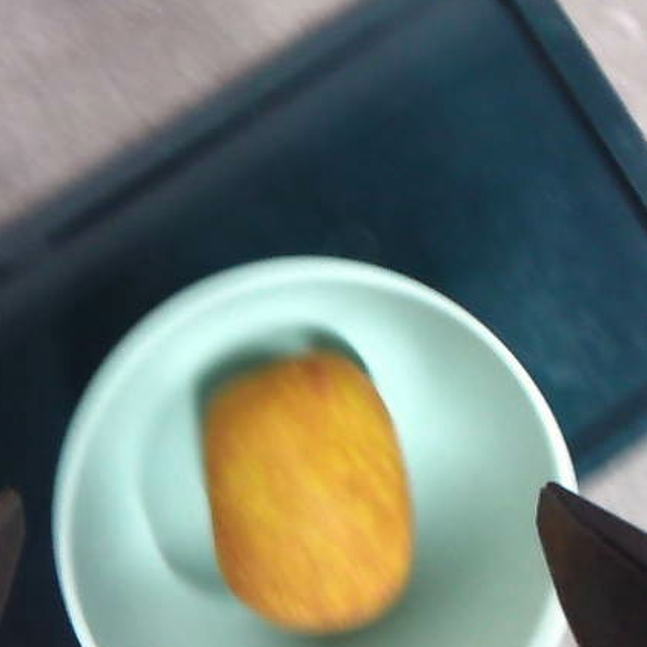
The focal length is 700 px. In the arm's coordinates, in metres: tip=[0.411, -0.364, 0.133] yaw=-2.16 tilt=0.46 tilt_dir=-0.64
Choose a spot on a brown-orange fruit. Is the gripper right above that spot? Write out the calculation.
Brown-orange fruit: at (308, 492)
Where the gripper would land: (282, 476)
Gap right in the picture: about 0.006 m
Gap up in the picture: about -0.004 m
Picture right, in the arm's axes = (cos(yaw), sin(yaw)) = (cos(-2.16), sin(-2.16)) = (-0.556, -0.831)
Picture up, in the arm's axes = (-sin(yaw), cos(yaw)) = (0.831, -0.556)
Move = gap right * picture right + gap up * picture up = 0.006 * (-0.556, -0.831) + (-0.004) * (0.831, -0.556) = (-0.007, -0.003) m
New position = tip + move = (0.411, -0.364) + (-0.007, -0.003) = (0.404, -0.367) m
Distance to move = sqrt((-0.007)^2 + (-0.003)^2) = 0.008 m
Lined up (within 0.02 m)? 0.008 < 0.02, so yes
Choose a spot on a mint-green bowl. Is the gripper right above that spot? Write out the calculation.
Mint-green bowl: at (478, 394)
Where the gripper would land: (282, 476)
Gap right in the picture: about 0.052 m
Gap up in the picture: about 0.021 m
Picture right, in the arm's axes = (cos(yaw), sin(yaw)) = (cos(-2.16), sin(-2.16)) = (-0.556, -0.831)
Picture up, in the arm's axes = (-sin(yaw), cos(yaw)) = (0.831, -0.556)
Move = gap right * picture right + gap up * picture up = 0.052 * (-0.556, -0.831) + 0.021 * (0.831, -0.556) = (-0.011, -0.055) m
New position = tip + move = (0.411, -0.364) + (-0.011, -0.055) = (0.400, -0.419) m
Distance to move = sqrt((-0.011)^2 + (-0.055)^2) = 0.056 m
Lined up (within 0.02 m)? 0.056 >= 0.02, so no
